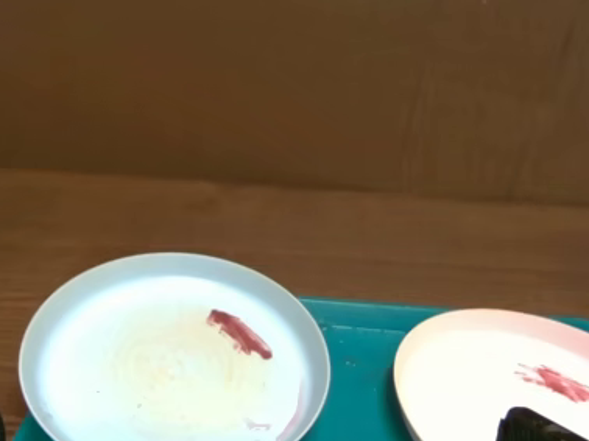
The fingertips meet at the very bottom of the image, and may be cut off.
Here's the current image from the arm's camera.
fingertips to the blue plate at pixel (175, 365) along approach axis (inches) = 7.3
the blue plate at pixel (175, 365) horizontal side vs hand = left
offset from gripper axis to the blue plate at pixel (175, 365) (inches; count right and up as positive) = -1.9, -5.3
